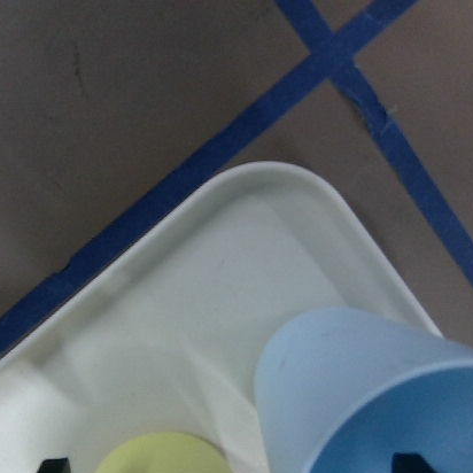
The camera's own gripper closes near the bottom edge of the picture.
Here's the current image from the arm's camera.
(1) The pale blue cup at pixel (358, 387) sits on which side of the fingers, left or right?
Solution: Right.
